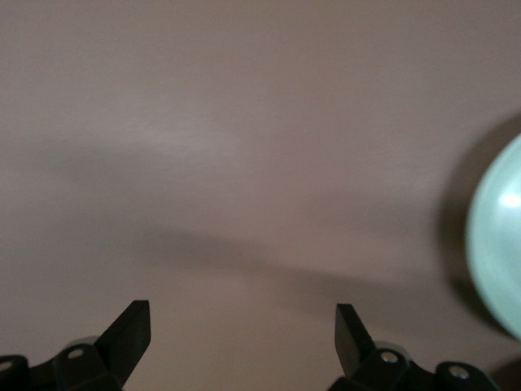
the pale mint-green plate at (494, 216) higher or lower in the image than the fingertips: Higher.
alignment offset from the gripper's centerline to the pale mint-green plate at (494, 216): 7 in right; 2 in up.
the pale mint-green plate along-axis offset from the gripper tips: 3 in.
